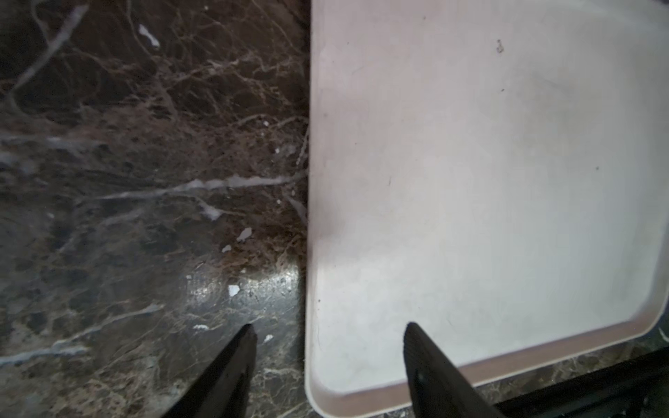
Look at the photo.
- What depth does the camera see the surface at (239, 80) at (centimetres)? Just the number.
= 11.5
- What depth does the camera see the surface at (488, 316) at (centimetres)? Just the number.
= 18.4
- What depth does the camera see the surface at (275, 19) at (centimetres)? Just the number.
= 11.5
- What depth does the camera see the surface at (281, 377) at (centimetres)? Just the number.
= 14.5
- What depth does the camera see the surface at (292, 277) at (centimetres)? Just the number.
= 13.7
